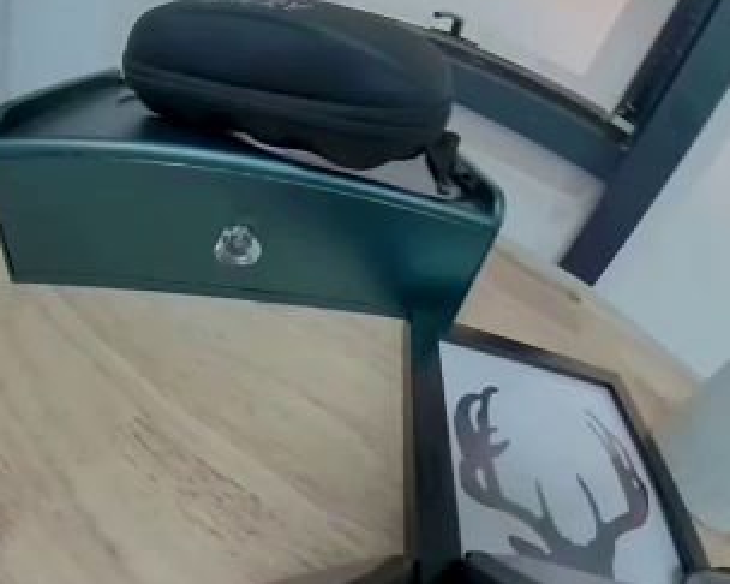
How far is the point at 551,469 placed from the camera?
12.1cm

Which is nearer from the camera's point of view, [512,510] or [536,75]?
[512,510]

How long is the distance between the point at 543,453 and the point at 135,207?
0.660ft

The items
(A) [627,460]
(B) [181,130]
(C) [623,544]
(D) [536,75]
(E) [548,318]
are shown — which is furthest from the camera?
(D) [536,75]

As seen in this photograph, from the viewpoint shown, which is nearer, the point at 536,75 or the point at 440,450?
the point at 440,450

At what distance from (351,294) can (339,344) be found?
1.16 inches

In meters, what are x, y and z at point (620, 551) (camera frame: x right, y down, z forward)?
(0.100, 0.099, 0.095)

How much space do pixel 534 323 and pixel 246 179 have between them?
0.211 meters

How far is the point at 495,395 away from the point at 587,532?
0.071m

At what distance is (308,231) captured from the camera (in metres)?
0.168

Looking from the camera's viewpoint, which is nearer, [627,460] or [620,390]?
[627,460]

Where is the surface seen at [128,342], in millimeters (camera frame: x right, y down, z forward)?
(-100, 17, 145)

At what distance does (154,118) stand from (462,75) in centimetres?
58.1

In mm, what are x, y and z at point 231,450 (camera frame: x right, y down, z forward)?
(-48, 52, 116)

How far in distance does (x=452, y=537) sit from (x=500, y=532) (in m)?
0.021

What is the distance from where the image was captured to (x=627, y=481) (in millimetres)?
119

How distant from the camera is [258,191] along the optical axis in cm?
15.5

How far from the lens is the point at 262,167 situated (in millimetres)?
151

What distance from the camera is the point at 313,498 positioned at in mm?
107

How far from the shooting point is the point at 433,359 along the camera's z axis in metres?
0.156

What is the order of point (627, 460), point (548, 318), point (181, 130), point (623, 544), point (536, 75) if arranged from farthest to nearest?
point (536, 75) > point (548, 318) > point (181, 130) > point (627, 460) > point (623, 544)

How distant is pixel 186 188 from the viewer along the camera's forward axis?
15.0cm

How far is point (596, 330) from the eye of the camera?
0.909 ft
